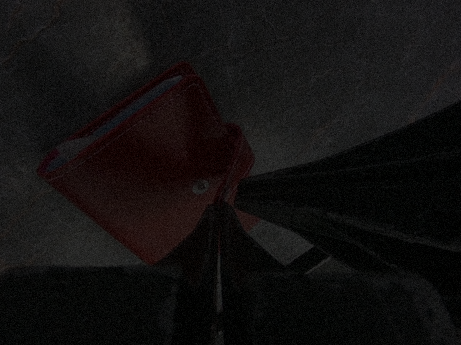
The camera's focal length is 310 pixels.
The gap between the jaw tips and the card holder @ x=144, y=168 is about 0.043 metres.
